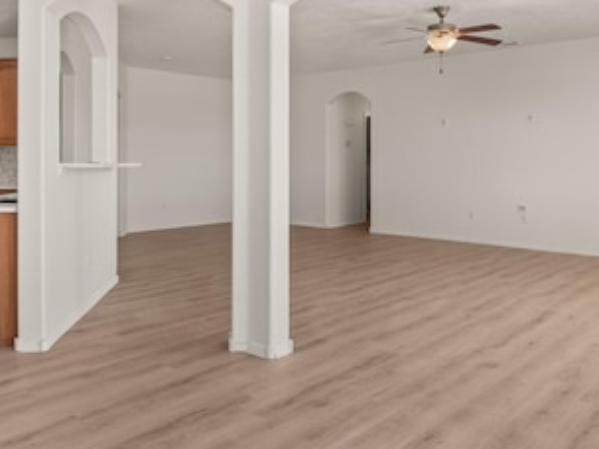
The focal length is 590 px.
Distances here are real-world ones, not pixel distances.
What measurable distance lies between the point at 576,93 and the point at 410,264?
10.8ft

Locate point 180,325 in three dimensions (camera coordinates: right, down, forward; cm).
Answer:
(-89, 73, 440)

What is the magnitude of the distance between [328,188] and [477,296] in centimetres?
526

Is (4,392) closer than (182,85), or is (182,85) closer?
(4,392)

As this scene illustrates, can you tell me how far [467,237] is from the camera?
913cm

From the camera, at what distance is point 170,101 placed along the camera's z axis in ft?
32.9

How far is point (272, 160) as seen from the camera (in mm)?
3667

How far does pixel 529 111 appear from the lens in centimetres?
833

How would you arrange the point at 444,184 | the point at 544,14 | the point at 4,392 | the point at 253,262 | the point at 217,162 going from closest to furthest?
the point at 4,392 < the point at 253,262 < the point at 544,14 < the point at 444,184 < the point at 217,162

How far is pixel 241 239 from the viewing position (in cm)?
382

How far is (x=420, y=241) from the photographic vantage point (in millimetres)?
9103

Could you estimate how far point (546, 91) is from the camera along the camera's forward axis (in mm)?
8152

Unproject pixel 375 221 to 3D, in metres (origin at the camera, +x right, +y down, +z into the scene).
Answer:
(1.23, -0.09, 10.07)

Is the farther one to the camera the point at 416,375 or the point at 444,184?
the point at 444,184

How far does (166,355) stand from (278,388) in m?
0.85

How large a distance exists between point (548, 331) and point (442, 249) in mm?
3859

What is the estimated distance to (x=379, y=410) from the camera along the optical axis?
3.09 m

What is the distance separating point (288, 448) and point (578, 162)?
266 inches

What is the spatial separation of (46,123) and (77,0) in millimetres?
970

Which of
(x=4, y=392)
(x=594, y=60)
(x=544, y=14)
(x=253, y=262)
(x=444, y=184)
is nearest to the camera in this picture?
(x=4, y=392)

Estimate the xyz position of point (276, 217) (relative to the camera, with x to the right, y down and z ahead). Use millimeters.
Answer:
(-153, -56, 3739)

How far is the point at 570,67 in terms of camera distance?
26.0 ft
